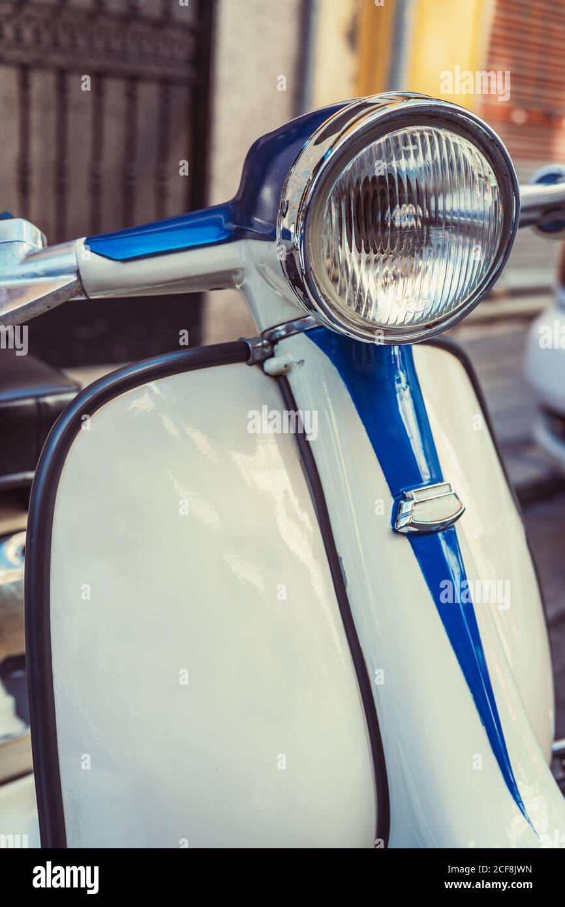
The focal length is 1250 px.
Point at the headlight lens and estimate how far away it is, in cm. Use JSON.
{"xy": [397, 218], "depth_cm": 80.1}
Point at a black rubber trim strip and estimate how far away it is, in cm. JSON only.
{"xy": [43, 562], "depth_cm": 84.8}
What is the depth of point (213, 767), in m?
0.860
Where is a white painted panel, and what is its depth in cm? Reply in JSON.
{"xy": [199, 630], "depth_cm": 86.8}
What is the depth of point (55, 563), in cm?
85.2
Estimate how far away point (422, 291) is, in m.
0.821
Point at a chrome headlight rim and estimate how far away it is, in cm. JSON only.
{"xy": [338, 156], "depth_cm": 76.4}
